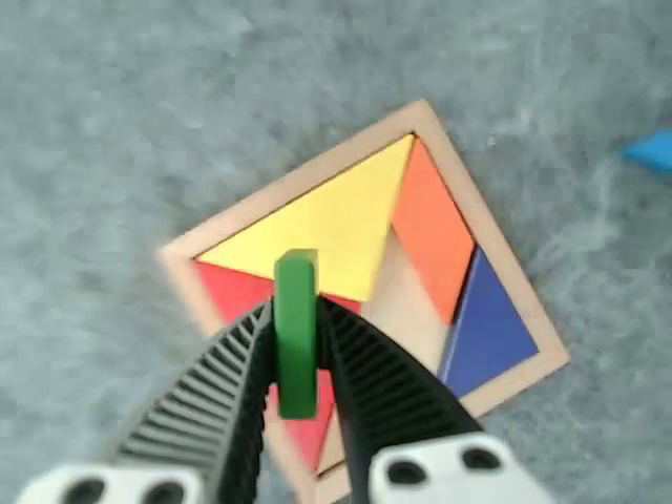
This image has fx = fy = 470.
Q1. I want to know how far the spot at pixel (529, 348) is from the camera. In cm, please.
A1. 19.0

Q2. What's the depth to the red triangle seen at (236, 289)? In cm, please.
A2. 18.5

Q3. How far does the square wooden tray seen at (294, 190) lie from the point of view of this shot? In cm, please.
A3. 18.6

Q4. distance camera the big yellow triangle seen at (324, 225)
In cm, please.
A4. 18.6

